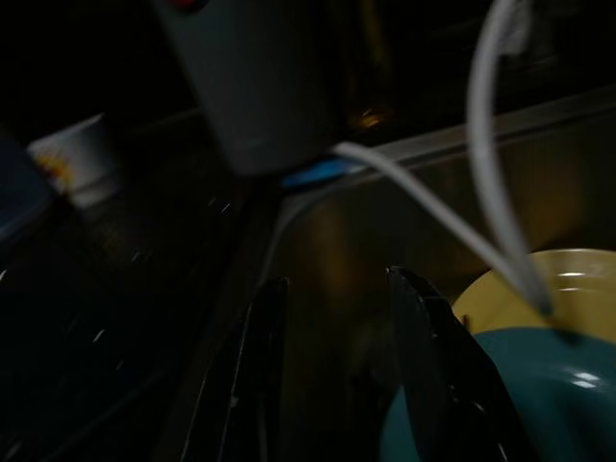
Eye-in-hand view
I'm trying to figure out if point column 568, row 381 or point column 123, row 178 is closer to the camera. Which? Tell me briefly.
Point column 568, row 381 is the nearer one.
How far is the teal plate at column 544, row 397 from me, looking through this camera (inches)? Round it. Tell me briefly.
I'd estimate 10 inches.
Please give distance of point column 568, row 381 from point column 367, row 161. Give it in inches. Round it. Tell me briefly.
Close to 9 inches.
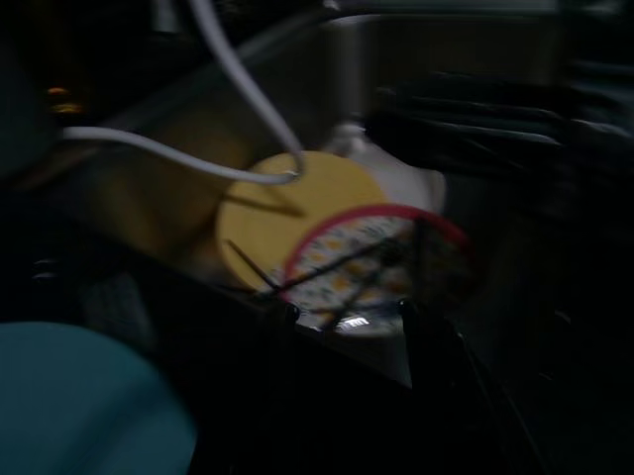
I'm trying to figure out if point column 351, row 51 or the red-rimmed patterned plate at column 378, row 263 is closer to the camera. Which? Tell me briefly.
The red-rimmed patterned plate at column 378, row 263 is the nearer one.
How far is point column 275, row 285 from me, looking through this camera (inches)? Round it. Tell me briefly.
I'd estimate 17 inches.
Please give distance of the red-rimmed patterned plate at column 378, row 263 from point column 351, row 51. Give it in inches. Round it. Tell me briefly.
Close to 13 inches.
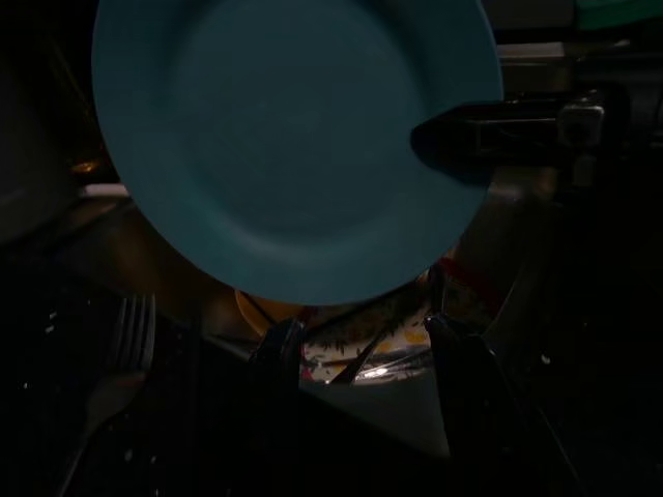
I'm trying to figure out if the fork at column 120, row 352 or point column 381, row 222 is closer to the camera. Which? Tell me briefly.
The fork at column 120, row 352 is the nearer one.
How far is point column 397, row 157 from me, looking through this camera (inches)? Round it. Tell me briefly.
I'd estimate 8 inches.
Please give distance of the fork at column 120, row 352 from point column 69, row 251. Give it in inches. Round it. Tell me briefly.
Close to 7 inches.
